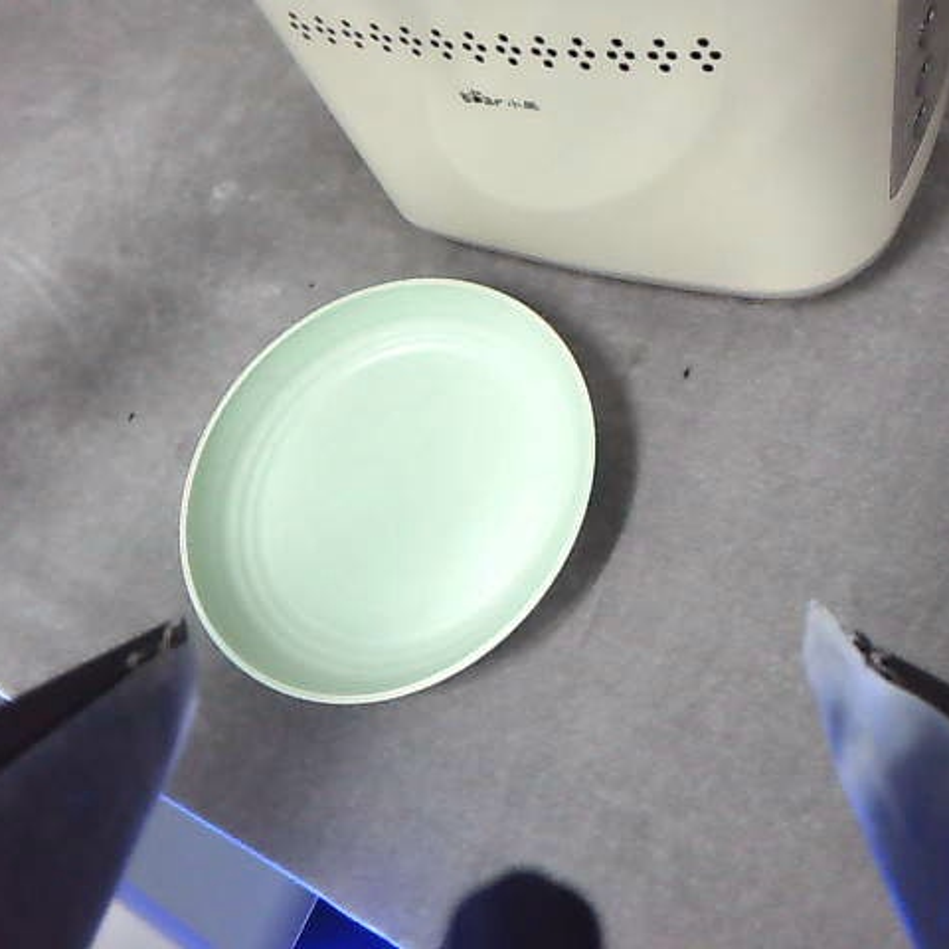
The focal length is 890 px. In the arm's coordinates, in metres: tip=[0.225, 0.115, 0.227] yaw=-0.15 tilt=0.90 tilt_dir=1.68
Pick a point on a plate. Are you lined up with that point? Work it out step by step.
Plate: at (388, 487)
Where the gripper would land if lowered straight down: (686, 824)
Offset right in the picture ≈ -0.122 m
Offset up in the picture ≈ 0.146 m
Picture right, in the arm's axes = (cos(yaw), sin(yaw)) = (cos(-0.15), sin(-0.15)) = (0.989, -0.149)
Picture up, in the arm's axes = (-sin(yaw), cos(yaw)) = (0.149, 0.989)
Move = offset right × picture right + offset up × picture up = -0.122 × (0.989, -0.149) + 0.146 × (0.149, 0.989) = (-0.099, 0.163) m
Target = tip + move = (0.225, 0.115) + (-0.099, 0.163) = (0.126, 0.278) m
Distance to move = √((-0.099)² + 0.163²) = 0.191 m
Lined up (within 0.02 m)? 0.191 ≥ 0.02, so no
